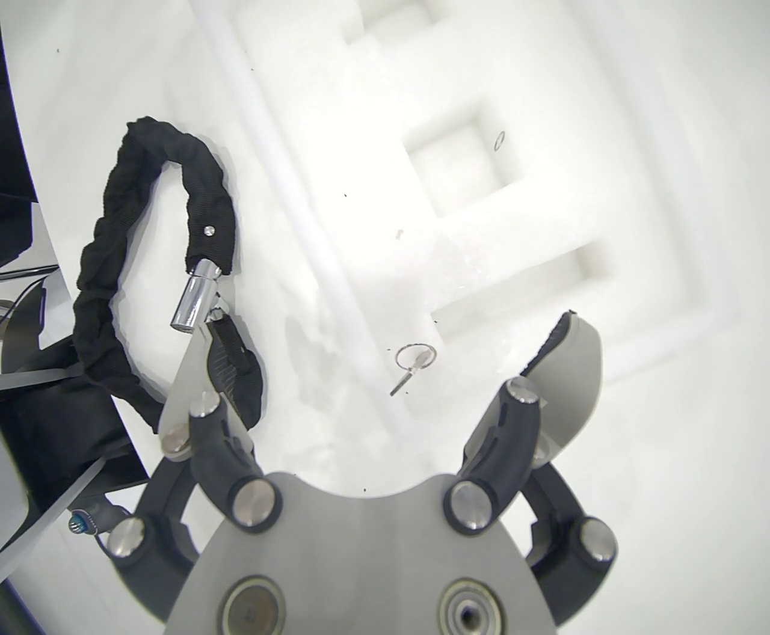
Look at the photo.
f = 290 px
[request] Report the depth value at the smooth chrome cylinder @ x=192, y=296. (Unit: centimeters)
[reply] Around 18.0 centimeters.
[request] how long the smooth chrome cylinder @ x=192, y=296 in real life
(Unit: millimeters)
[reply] Around 49 millimeters.
